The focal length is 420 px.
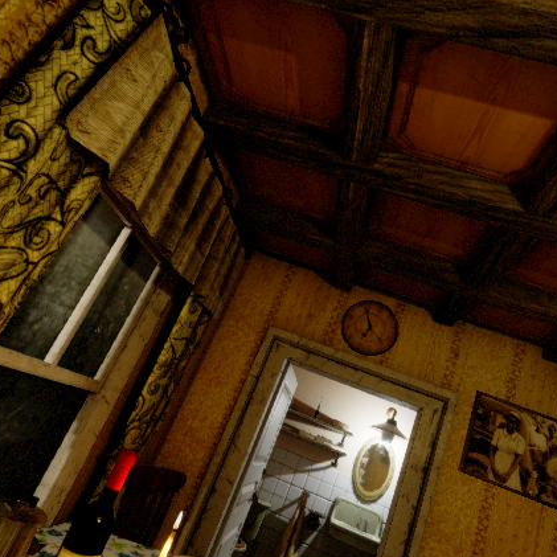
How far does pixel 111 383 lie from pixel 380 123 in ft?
5.80

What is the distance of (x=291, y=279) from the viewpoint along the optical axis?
11.7ft

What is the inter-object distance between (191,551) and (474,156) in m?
2.95

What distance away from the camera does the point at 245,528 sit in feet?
16.0

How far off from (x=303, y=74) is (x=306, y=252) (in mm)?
1686

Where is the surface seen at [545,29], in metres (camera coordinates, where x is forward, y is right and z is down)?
(1.16, 0.75, -0.69)

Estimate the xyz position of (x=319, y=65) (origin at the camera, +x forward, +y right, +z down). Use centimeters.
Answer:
(176, 17, -86)

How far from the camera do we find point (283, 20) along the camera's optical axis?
1.65 metres

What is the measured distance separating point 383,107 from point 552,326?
1.90 meters

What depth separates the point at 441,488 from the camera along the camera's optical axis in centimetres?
282

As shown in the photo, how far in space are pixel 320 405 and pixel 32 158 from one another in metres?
5.13

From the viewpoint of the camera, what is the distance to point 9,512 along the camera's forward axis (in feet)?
3.33

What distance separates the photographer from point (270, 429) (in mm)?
3571

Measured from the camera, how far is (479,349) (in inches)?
125

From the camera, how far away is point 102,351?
214cm

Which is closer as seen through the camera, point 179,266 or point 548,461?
point 179,266

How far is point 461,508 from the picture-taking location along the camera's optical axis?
109 inches

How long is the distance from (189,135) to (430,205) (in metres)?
1.16

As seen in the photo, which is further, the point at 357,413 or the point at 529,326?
the point at 357,413

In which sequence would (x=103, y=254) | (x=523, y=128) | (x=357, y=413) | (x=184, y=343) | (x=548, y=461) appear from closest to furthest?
(x=523, y=128) → (x=103, y=254) → (x=184, y=343) → (x=548, y=461) → (x=357, y=413)

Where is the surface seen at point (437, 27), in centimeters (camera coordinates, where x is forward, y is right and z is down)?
(129, 49, -76)

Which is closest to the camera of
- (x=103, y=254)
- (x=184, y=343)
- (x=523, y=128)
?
(x=523, y=128)
